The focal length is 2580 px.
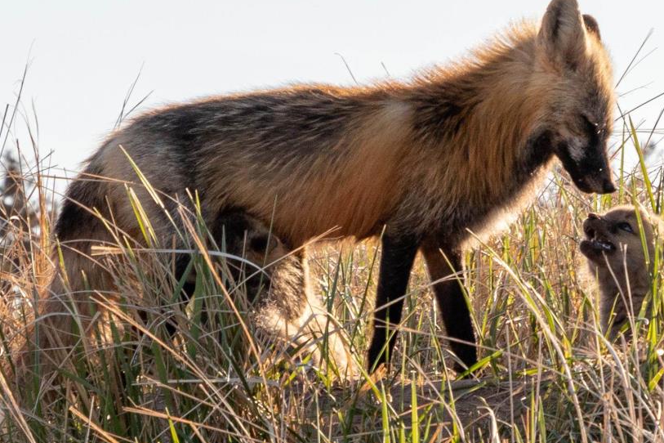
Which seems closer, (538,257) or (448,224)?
(448,224)

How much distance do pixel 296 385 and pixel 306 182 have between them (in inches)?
85.6

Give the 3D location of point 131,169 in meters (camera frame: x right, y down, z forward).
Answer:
(-0.91, -0.24, 11.73)

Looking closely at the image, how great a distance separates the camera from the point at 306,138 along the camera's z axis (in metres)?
12.2

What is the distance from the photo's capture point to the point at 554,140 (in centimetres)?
1198

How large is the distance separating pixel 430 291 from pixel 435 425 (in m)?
4.02

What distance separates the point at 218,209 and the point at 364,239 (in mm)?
814

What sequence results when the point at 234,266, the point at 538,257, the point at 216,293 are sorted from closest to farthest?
the point at 216,293, the point at 234,266, the point at 538,257

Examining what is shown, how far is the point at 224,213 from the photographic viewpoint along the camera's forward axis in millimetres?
12052

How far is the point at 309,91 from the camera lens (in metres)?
12.9

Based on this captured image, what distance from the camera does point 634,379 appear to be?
8745 millimetres

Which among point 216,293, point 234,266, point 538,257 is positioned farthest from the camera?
point 538,257

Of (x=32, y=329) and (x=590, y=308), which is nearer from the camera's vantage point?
(x=32, y=329)

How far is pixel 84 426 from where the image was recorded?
9558 mm

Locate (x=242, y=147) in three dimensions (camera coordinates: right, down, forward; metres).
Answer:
(-0.42, -0.35, 12.16)

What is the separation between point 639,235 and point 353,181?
5.48 feet

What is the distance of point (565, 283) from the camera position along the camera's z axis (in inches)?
509

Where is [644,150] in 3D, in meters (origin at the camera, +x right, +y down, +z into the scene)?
(1.74, -0.39, 14.35)

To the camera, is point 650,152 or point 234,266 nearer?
point 234,266

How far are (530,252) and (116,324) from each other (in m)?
4.65

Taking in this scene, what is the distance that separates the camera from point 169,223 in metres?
11.5

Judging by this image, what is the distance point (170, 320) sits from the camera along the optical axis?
33.8 ft

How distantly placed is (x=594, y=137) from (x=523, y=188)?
45 cm
